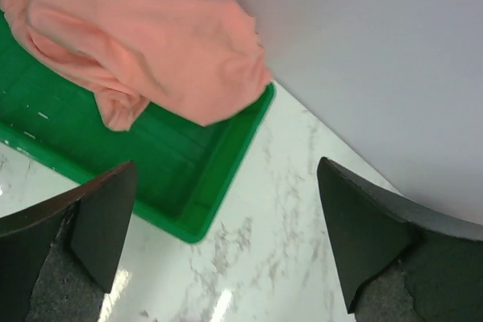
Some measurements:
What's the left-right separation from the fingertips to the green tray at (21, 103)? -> 0.230 m left to line up with the green tray at (21, 103).
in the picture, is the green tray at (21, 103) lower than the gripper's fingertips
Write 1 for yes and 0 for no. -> 0.
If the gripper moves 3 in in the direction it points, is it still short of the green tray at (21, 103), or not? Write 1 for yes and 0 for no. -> 1
